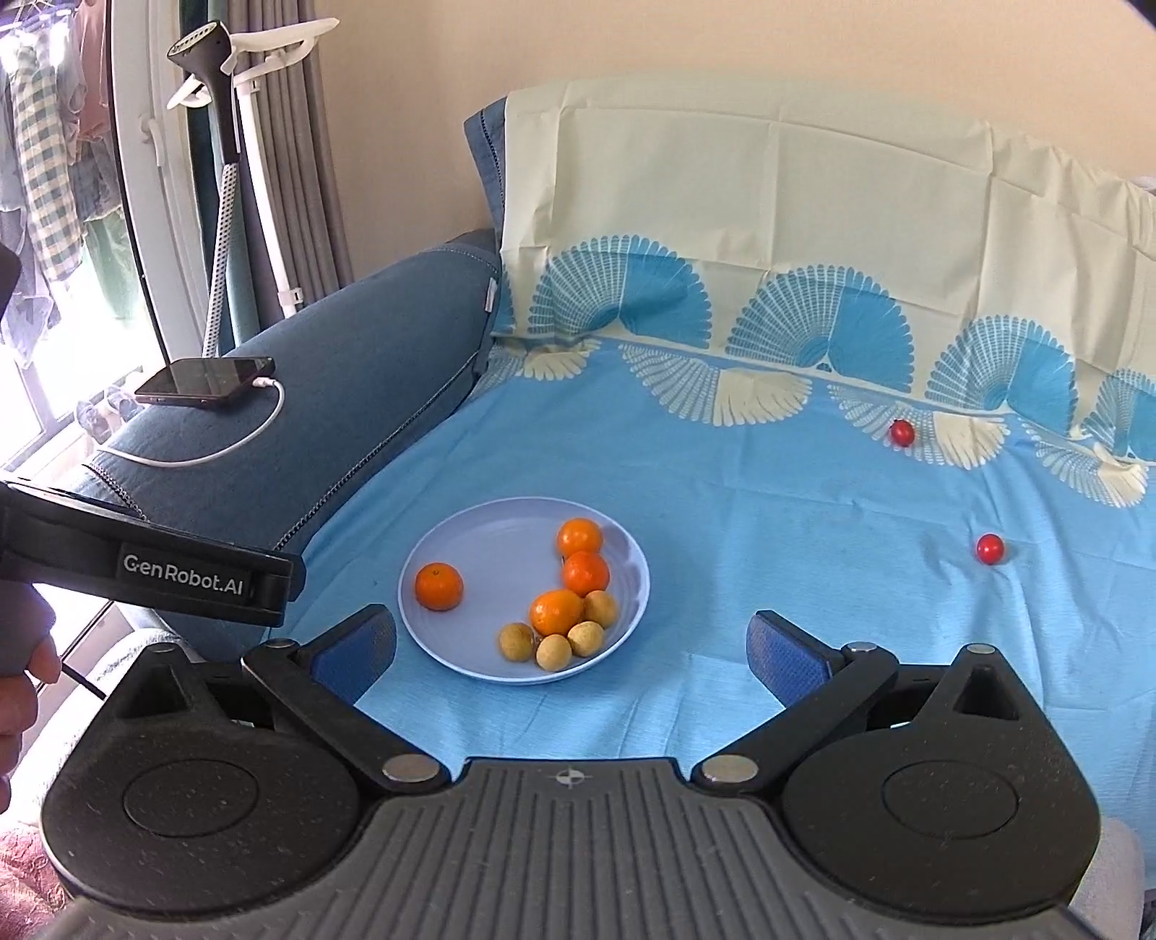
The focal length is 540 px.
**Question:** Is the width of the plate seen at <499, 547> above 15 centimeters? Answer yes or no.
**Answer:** Yes.

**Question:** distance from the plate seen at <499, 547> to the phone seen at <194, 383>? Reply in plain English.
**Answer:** It comes to 32.3 centimeters.

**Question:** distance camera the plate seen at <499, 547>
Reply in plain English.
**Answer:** About 46.2 centimeters.

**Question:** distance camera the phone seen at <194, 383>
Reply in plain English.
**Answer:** Maybe 40.1 centimeters.

